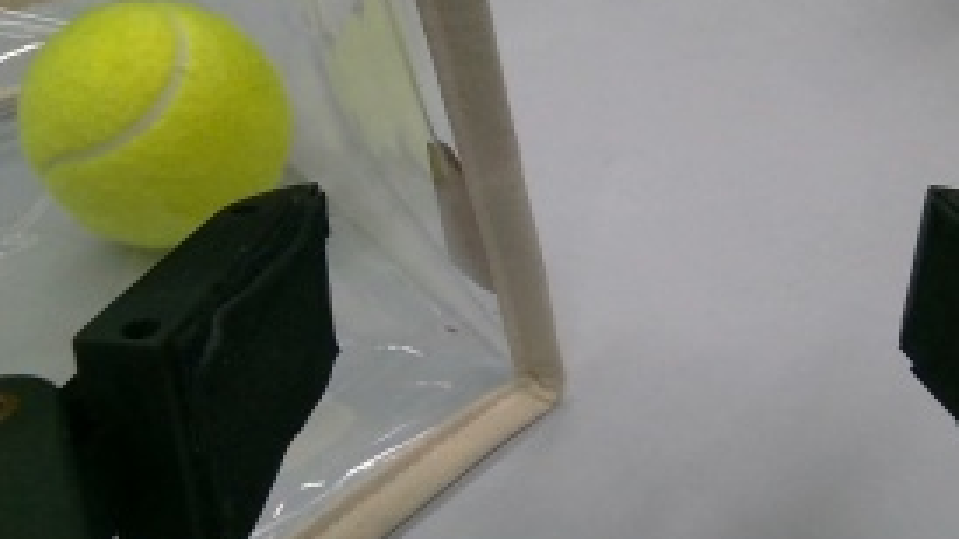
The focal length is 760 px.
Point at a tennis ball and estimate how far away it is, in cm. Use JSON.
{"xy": [155, 117], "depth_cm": 18.3}
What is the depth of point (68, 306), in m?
0.205
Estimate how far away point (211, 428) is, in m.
0.069
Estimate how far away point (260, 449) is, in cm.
7.8
